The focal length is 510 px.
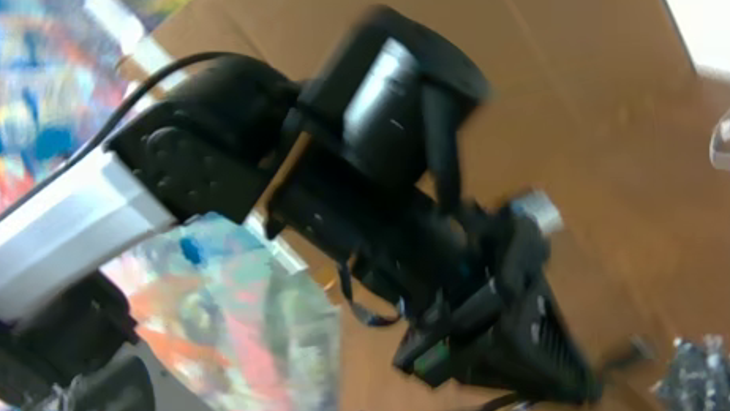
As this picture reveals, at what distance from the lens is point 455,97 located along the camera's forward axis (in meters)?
0.213

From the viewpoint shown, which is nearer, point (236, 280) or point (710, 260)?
point (710, 260)

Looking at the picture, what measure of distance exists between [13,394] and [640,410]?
1.736 feet

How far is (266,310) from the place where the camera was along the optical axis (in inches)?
42.90

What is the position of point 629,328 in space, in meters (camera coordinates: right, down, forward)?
(0.298, 0.138, 0.555)

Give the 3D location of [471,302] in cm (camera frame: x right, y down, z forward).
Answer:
(5.2, 4.7, 24.7)

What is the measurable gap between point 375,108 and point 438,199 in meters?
0.059

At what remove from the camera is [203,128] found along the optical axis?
234mm

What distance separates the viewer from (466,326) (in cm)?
24.7

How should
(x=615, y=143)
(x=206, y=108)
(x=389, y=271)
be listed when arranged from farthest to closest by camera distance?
(x=615, y=143) > (x=389, y=271) > (x=206, y=108)

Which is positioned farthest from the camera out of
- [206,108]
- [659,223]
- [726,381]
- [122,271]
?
[122,271]

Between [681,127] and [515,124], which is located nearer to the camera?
[681,127]

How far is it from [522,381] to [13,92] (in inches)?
38.05

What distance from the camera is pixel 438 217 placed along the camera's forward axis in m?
0.260

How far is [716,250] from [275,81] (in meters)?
0.543

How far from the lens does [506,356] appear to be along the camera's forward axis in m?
0.244

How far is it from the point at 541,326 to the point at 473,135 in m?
0.691

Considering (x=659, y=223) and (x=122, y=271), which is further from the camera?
(x=122, y=271)

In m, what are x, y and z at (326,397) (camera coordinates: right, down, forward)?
(-0.087, 0.443, 1.183)

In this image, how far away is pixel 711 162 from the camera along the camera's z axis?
672 mm

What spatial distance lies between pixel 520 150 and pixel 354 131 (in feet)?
2.518

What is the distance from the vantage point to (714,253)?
0.556 meters

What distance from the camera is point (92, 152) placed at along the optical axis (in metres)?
0.269
